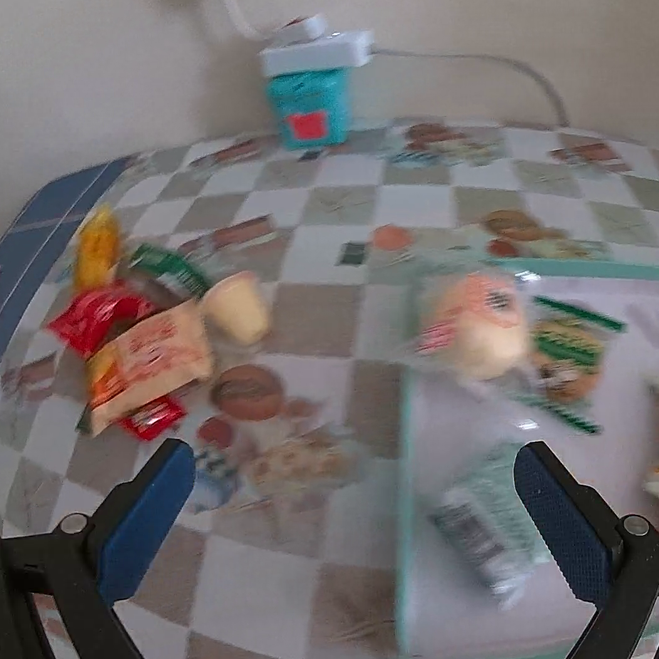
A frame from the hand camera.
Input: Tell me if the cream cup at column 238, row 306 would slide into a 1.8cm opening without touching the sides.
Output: No.
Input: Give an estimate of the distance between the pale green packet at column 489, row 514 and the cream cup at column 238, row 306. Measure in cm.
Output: Around 18.9cm.
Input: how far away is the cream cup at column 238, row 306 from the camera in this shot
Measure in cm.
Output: Around 24.1cm.
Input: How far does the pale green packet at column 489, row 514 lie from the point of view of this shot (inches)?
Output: Around 6.0in.
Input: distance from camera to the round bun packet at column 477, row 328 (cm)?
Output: Around 17.5cm.
